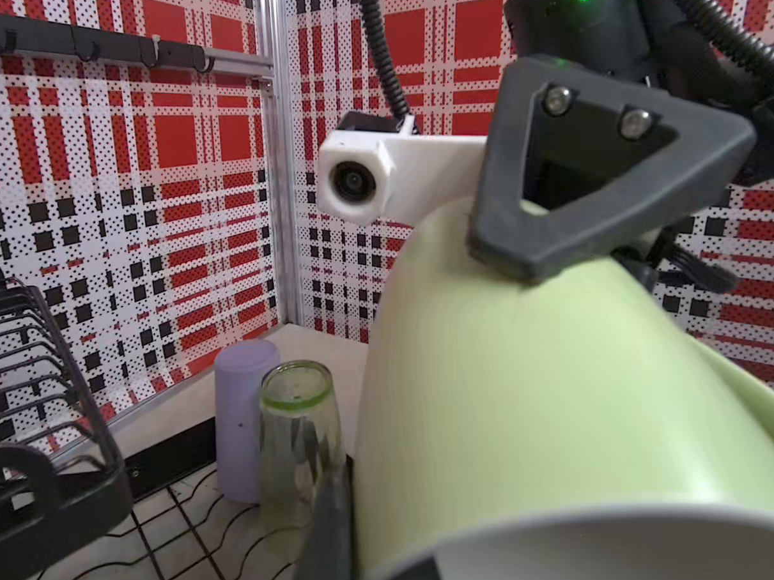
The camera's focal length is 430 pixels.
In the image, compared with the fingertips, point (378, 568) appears lower.
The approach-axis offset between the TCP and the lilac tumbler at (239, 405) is 0.24 meters.
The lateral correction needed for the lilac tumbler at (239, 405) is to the left.
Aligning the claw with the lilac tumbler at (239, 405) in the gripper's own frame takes 0.12 meters to the left and 0.22 meters down.
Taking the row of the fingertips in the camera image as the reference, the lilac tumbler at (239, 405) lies above it.
